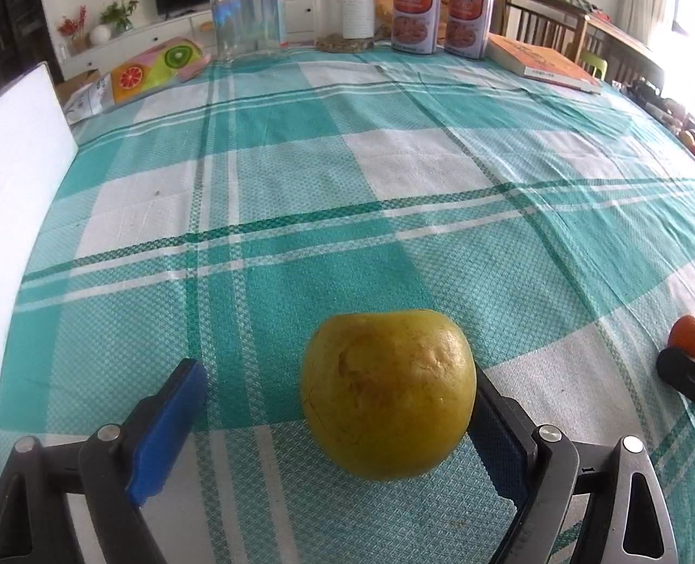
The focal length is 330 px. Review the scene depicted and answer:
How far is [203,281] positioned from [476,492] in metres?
0.140

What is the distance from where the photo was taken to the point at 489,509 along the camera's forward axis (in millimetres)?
87

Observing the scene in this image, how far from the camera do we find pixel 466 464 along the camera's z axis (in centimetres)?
9.7

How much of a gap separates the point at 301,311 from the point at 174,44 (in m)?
0.380

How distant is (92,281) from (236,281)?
3.28 inches

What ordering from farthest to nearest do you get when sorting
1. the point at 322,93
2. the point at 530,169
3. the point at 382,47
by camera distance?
the point at 382,47
the point at 322,93
the point at 530,169

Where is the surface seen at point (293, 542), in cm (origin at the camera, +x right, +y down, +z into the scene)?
(-1.5, 8.3, 8.1)

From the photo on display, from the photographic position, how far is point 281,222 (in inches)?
6.33

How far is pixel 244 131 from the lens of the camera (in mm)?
217

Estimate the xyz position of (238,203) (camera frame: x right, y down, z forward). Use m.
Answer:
(-0.059, -0.042, 0.169)

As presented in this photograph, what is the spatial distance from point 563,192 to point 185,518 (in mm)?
272

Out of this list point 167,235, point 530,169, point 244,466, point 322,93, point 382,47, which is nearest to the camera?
point 244,466

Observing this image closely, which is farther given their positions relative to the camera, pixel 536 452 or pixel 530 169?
pixel 530 169

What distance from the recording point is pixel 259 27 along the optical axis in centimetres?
29.4

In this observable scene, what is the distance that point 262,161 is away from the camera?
19.4 cm

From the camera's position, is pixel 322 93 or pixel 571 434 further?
pixel 322 93

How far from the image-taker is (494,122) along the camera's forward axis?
0.245 m

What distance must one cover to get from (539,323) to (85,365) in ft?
0.663

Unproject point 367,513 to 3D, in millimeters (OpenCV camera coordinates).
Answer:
(8, 74, 88)

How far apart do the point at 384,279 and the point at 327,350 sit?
0.067 meters

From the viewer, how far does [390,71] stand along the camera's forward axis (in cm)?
30.2

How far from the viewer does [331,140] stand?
8.21 inches

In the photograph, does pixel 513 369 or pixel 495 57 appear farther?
pixel 495 57
